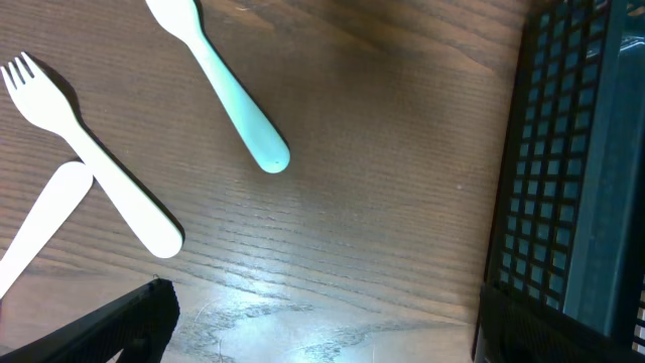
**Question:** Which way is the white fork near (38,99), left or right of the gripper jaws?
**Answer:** left

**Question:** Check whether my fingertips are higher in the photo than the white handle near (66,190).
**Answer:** No.

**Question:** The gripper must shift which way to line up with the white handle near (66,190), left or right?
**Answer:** Easy: left.

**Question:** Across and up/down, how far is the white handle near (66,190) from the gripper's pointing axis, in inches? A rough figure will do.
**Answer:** The gripper should go 7 inches left and 1 inch down.

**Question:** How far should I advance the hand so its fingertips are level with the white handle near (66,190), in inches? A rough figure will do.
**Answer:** It's 5 inches.

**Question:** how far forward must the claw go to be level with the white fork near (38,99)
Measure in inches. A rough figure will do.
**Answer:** 5 inches from the fingertips.

